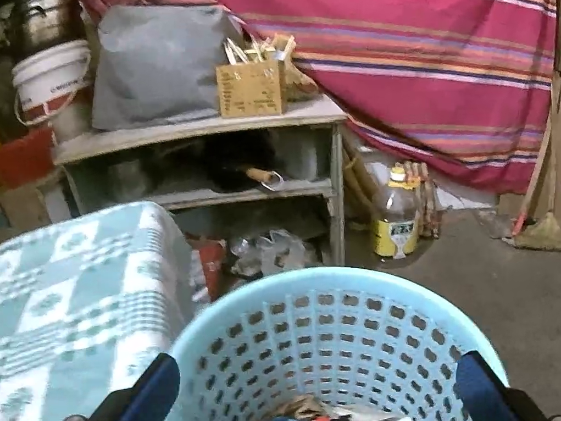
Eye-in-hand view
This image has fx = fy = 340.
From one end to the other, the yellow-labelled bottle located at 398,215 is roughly 31.6 centimeters.
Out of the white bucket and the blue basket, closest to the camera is the blue basket.
